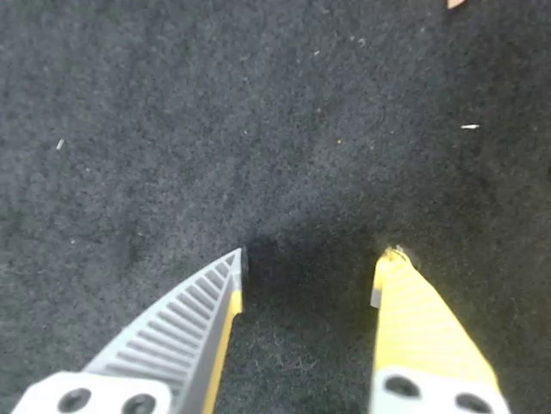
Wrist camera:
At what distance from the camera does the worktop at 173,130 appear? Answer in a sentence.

Seen from the camera, the worktop at 173,130 lies at a depth of 118 millimeters.

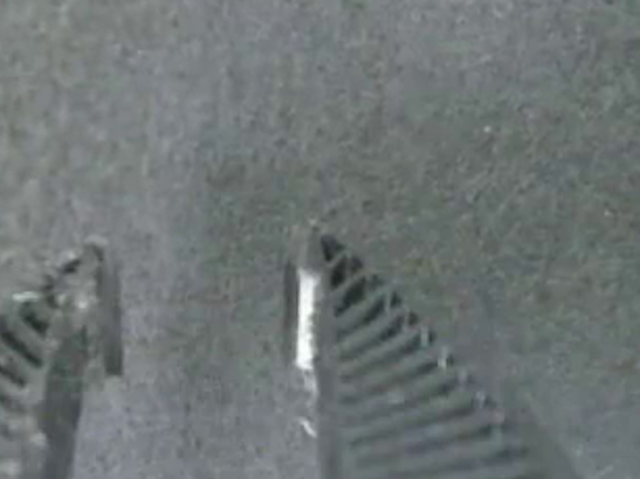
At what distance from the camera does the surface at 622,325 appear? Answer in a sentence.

Seen from the camera, the surface at 622,325 lies at a depth of 155 millimeters.

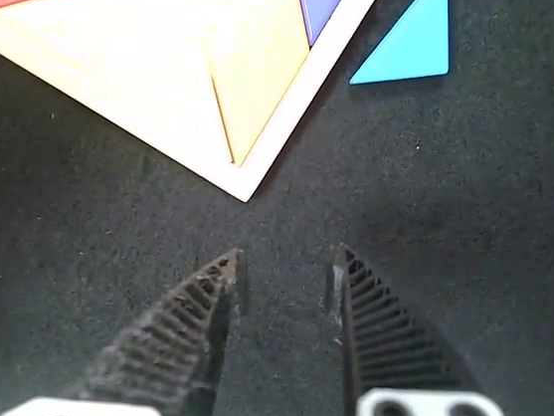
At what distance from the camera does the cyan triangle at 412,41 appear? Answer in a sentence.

Seen from the camera, the cyan triangle at 412,41 lies at a depth of 159 millimeters.

